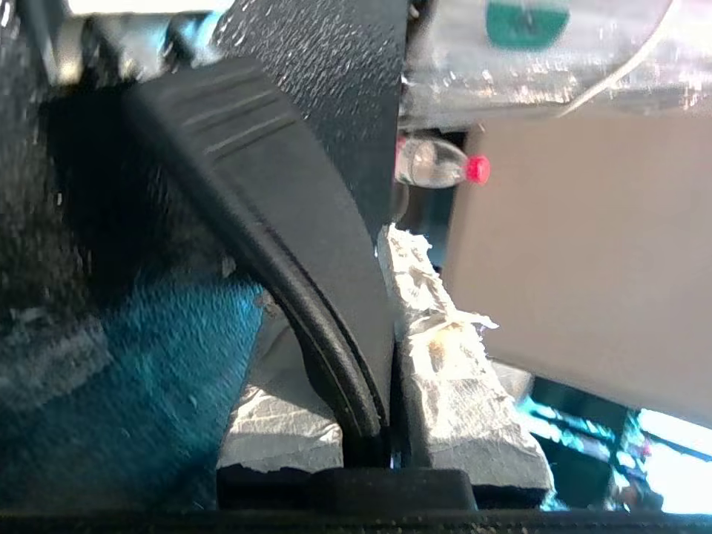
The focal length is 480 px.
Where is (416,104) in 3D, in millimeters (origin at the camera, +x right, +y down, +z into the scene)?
(71, -199, 599)

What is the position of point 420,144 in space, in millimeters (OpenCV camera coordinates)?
(84, -168, 670)

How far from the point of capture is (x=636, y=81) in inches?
21.62

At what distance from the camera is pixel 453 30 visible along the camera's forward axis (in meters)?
0.560

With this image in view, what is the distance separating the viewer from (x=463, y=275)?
0.746 m

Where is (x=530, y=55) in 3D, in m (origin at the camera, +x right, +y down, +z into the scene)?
(0.193, -0.236, 0.558)

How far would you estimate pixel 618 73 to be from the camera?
54.8cm

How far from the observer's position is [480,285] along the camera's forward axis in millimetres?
731

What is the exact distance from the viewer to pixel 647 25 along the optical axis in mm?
523

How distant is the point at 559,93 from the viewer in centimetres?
56.8

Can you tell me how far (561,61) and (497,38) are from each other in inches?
2.91

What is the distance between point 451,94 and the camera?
587 millimetres

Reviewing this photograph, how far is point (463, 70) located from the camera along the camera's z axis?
0.575 meters
